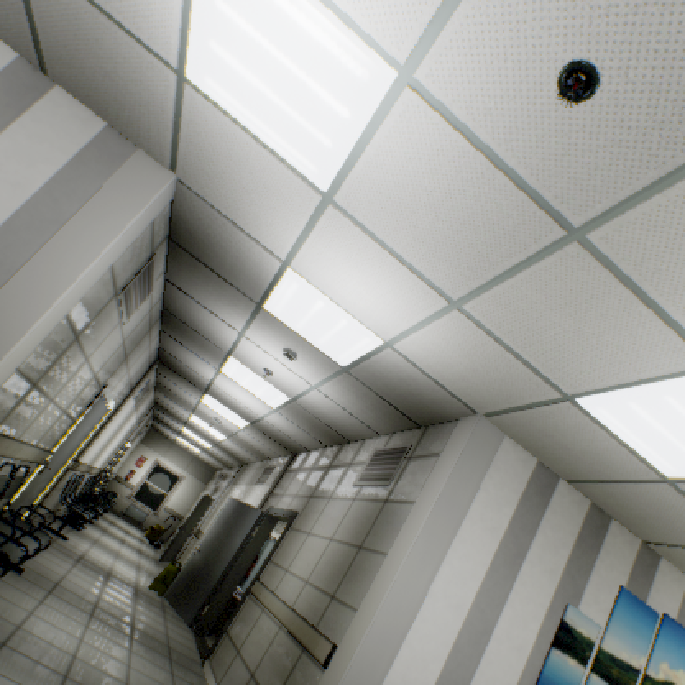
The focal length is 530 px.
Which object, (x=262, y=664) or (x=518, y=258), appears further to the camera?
(x=262, y=664)

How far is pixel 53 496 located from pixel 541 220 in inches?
368

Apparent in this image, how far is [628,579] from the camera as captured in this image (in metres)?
4.44

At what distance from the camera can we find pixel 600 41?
1.77 m

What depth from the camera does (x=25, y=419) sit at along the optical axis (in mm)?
4538

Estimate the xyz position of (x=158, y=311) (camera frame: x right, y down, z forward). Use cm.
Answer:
(-228, -35, 668)

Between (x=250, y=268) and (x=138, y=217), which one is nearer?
(x=138, y=217)

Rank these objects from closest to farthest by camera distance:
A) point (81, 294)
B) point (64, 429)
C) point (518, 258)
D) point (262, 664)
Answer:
point (518, 258) → point (81, 294) → point (262, 664) → point (64, 429)

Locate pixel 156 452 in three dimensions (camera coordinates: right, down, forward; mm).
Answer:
(-7117, 4316, 20063)

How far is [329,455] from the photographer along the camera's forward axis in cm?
760

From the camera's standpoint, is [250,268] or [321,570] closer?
[250,268]

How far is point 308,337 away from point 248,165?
1.94 meters

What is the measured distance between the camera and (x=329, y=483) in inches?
264

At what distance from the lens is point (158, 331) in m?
7.60

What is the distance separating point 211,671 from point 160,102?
578 centimetres

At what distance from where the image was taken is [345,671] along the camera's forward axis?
135 inches

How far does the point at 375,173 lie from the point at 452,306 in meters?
1.00

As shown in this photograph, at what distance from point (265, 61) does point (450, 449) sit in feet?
10.0

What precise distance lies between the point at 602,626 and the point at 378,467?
2502mm

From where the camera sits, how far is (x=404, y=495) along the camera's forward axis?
455cm

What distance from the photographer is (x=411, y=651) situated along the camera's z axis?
3.63m

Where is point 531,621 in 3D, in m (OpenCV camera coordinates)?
(1.54, 2.27, 4.02)

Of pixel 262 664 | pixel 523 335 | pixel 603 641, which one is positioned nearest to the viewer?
pixel 523 335
